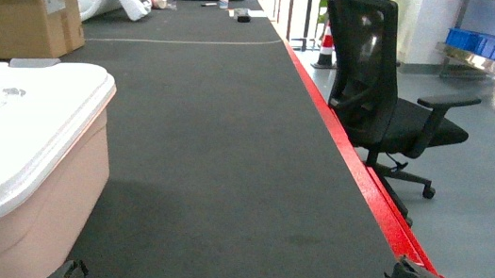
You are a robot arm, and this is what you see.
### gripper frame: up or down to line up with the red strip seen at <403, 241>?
down

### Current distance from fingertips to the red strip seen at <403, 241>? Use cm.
42.1

